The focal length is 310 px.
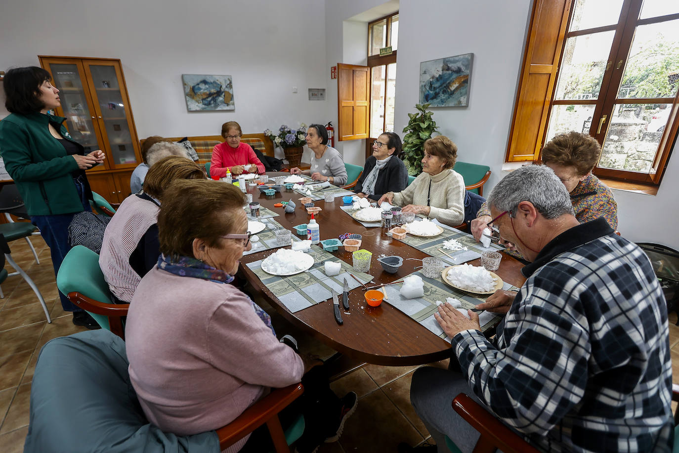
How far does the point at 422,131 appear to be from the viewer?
160 inches

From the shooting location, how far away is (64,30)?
4.38 meters

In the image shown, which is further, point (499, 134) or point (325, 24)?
point (325, 24)

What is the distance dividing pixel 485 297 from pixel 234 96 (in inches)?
229

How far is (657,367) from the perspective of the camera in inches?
27.9

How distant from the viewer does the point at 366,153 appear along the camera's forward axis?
6.73 m

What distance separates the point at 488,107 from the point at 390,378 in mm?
3245

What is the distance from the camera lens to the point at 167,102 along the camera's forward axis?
5207mm

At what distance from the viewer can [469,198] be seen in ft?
8.14

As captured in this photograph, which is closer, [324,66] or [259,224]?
[259,224]

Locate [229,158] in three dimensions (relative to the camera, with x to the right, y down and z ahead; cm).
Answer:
(-136, -83, 379)

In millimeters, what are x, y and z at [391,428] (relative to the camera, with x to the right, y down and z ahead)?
(258, 1008, 1535)

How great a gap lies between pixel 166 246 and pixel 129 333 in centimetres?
24

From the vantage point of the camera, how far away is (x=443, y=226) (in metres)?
1.88

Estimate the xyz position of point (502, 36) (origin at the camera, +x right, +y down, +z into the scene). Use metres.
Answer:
(1.76, -2.04, 3.31)

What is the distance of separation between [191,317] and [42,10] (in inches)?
237

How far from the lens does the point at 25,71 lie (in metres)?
1.81

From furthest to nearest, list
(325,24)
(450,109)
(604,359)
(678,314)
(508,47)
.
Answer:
(325,24) → (450,109) → (508,47) → (678,314) → (604,359)

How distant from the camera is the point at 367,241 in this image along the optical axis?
169 centimetres

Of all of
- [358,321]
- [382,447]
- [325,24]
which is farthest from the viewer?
[325,24]

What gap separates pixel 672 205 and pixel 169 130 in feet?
21.3

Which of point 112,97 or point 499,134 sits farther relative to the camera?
point 112,97

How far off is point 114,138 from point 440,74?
16.0ft
